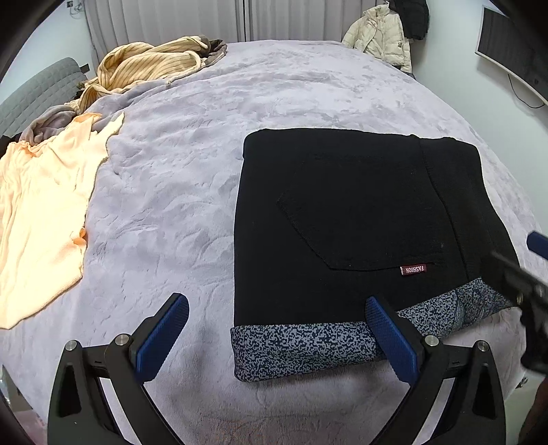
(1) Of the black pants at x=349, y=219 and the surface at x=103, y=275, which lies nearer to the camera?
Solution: The black pants at x=349, y=219
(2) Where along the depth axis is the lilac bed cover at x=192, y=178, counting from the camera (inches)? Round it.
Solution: Around 9 in
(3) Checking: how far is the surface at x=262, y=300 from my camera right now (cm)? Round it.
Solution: Around 11 cm
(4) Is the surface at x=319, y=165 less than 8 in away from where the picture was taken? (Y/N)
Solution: Y
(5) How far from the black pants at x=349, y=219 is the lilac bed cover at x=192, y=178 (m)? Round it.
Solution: Around 0.18 m
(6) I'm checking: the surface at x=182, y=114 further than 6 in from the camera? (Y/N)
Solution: Y
